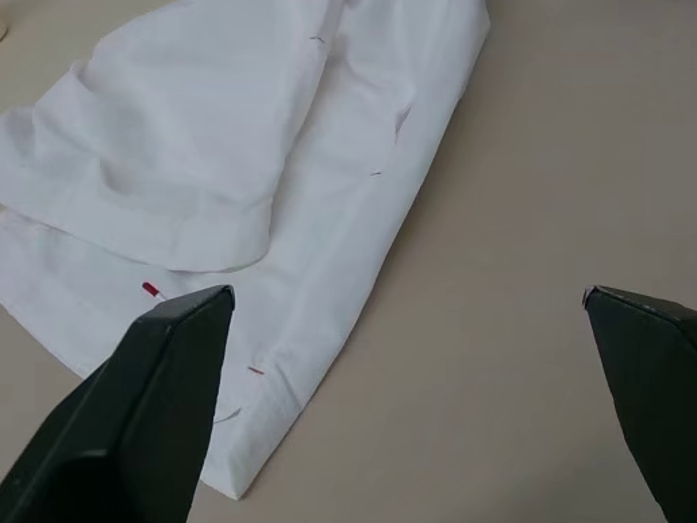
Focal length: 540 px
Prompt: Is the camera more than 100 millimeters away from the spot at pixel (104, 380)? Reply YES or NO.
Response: NO

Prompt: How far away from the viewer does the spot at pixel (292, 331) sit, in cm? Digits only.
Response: 21.8

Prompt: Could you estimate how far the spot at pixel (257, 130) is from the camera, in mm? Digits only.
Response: 280

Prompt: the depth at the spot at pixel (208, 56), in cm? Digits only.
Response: 31.8

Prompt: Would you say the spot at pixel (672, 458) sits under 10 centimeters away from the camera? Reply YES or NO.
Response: YES

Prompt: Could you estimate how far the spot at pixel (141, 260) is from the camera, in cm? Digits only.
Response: 25.7

